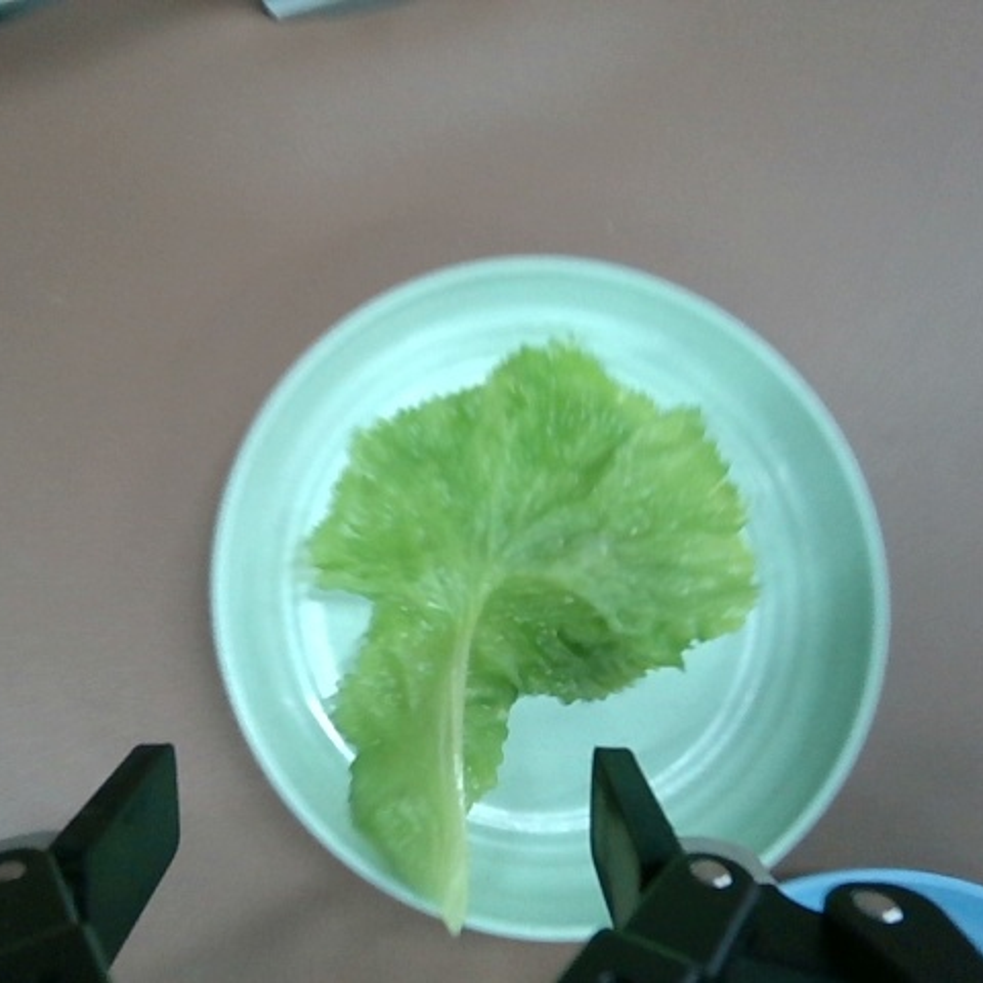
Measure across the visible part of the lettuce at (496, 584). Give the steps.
Actual size ≈ 13.8 cm
Endpoints: (349, 745), (658, 408)
Size in pixels = √((658 − 349)² + (745 − 408)²) = 457 px
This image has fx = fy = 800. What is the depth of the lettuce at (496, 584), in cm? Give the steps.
Depth = focal length × actual size ÷ size in pixels = 800 × 13.8 ÷ 457 = 24.2 cm
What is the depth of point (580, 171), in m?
0.291
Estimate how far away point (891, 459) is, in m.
0.275
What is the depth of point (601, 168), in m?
0.292
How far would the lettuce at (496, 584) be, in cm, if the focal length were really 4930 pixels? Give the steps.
Depth = focal length × actual size ÷ size in pixels = 4930 × 13.8 ÷ 457 = 148.9 cm
